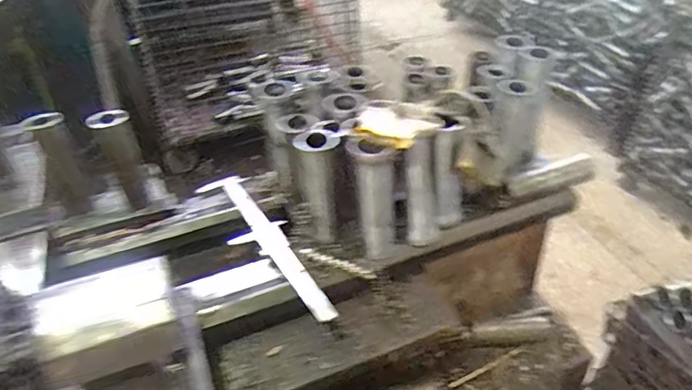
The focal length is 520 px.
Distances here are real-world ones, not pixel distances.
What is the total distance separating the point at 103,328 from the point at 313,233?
1.069 feet

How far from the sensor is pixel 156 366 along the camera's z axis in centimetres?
62.8

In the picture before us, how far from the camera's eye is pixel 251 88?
2432 mm

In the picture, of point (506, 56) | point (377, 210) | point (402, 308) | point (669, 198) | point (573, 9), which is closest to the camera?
point (377, 210)

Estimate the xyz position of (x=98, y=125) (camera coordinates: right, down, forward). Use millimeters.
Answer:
(-372, -104, 806)

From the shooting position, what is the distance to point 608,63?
2288 millimetres

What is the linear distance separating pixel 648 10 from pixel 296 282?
2.174 m

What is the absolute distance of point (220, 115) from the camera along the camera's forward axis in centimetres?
231.3

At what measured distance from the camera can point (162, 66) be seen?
2.441 meters

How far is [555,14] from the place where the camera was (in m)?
2.550

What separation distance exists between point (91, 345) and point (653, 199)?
2.144m

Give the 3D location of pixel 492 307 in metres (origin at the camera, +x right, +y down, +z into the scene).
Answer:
(0.302, 0.231, 1.049)

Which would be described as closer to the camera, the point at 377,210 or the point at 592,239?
the point at 377,210

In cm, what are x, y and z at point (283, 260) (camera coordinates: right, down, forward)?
(-9.3, 9.9, 79.3)

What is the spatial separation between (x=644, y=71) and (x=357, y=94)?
1.638 meters

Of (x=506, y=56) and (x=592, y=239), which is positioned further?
(x=592, y=239)

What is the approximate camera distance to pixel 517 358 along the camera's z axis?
3.267ft

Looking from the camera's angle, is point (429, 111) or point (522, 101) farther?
point (522, 101)

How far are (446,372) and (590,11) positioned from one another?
202.3 centimetres

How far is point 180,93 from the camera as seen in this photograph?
263.6cm

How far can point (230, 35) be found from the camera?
102.43 inches

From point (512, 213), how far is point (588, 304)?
45.44 inches

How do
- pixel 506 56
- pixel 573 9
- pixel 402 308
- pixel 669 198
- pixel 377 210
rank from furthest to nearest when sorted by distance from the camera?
1. pixel 573 9
2. pixel 669 198
3. pixel 506 56
4. pixel 402 308
5. pixel 377 210
